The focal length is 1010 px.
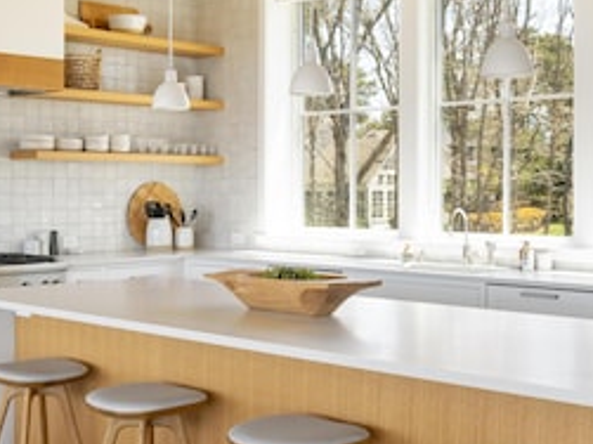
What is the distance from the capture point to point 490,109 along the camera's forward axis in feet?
19.0

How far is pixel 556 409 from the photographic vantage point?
247 cm

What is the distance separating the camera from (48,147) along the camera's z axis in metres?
6.19

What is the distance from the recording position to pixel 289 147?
688 cm

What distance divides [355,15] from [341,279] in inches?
140

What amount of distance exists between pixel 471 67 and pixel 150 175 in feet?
7.75

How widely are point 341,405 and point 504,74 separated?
1213mm

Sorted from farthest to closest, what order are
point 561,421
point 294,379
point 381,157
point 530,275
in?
point 381,157 → point 530,275 → point 294,379 → point 561,421

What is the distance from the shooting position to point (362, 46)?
6.43m

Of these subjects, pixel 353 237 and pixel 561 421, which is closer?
pixel 561 421

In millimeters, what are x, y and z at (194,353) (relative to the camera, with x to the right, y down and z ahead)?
(-347, 446, 3431)

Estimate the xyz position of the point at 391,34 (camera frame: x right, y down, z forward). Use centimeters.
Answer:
(58, -117, 625)

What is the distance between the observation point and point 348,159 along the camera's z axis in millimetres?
6553

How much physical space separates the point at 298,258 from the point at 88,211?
1475mm

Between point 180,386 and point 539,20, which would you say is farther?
point 539,20

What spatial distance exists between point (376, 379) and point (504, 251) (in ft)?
9.32

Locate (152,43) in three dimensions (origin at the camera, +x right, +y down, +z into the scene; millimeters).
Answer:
(-923, -1141, 6413)

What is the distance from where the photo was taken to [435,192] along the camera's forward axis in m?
6.04

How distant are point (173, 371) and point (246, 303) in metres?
0.37

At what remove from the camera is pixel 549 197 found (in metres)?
5.49

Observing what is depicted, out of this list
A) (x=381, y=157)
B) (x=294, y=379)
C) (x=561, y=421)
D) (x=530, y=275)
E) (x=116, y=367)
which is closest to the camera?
(x=561, y=421)

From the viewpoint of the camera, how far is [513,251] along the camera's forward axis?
552cm
